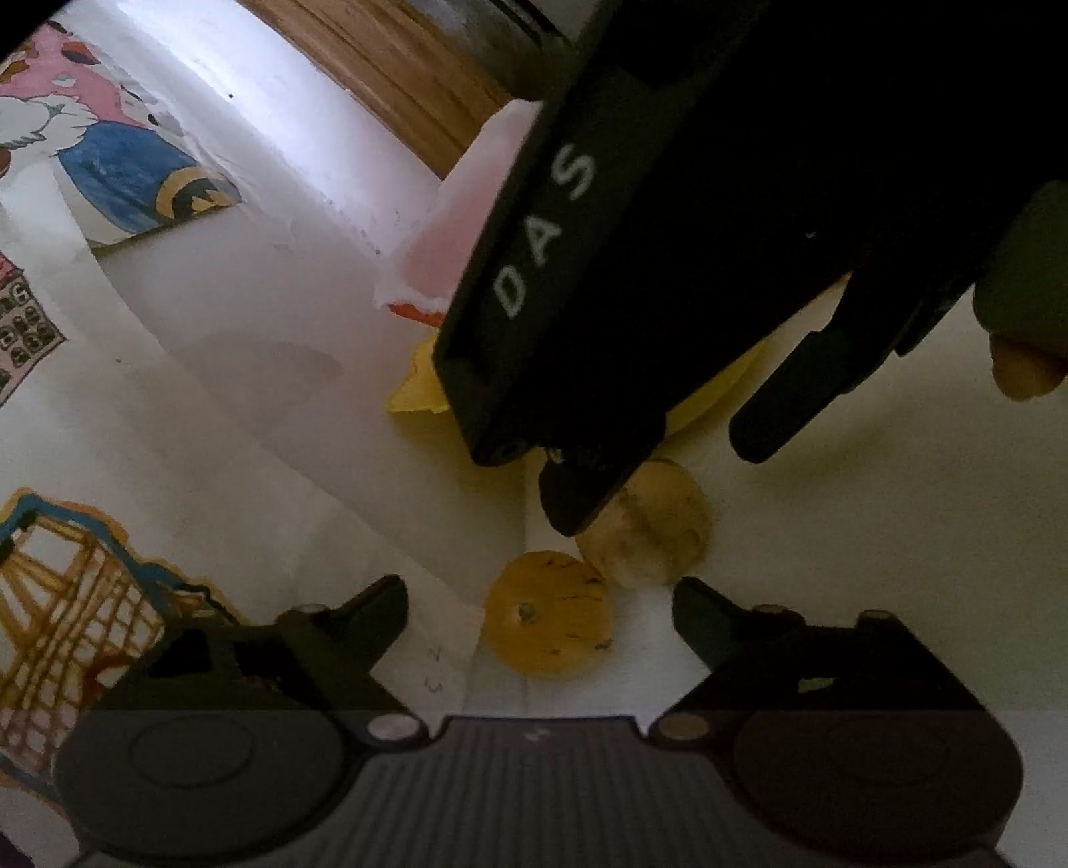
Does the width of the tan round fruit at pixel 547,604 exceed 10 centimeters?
No.
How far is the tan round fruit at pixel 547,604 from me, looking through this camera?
162 millimeters.
